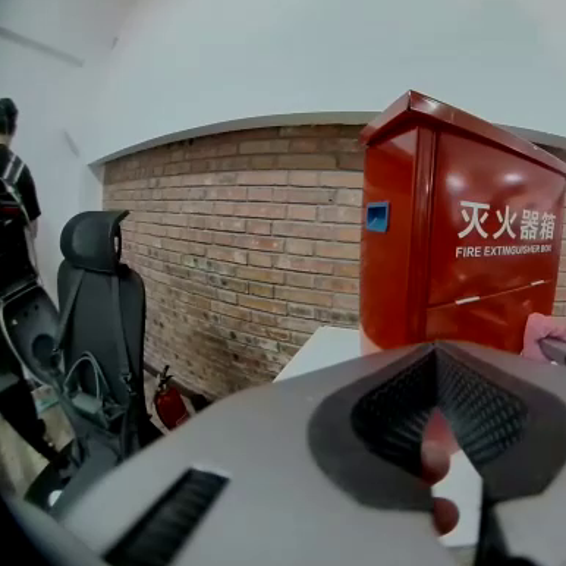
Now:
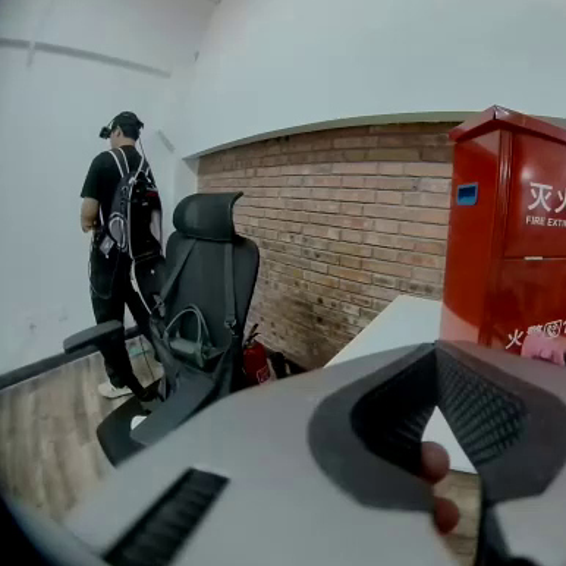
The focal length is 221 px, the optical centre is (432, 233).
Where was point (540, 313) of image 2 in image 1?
hidden
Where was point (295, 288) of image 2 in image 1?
[205, 321]
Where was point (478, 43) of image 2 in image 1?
[409, 37]
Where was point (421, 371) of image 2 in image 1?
on the gripper
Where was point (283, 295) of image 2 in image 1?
[194, 329]
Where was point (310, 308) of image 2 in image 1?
[224, 344]
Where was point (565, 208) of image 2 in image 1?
[505, 232]
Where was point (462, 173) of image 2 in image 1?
[376, 183]
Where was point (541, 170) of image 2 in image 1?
[471, 180]
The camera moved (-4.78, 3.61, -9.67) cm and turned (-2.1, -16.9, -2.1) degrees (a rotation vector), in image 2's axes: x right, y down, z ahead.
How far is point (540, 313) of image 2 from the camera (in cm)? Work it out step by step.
Same point in image 1: hidden, so can't triangulate
Estimated depth ≈ 36.5 cm
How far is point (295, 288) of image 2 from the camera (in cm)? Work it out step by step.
Same point in image 1: (205, 321)
Lens distortion: too large to triangulate
Estimated depth ≈ 108.3 cm
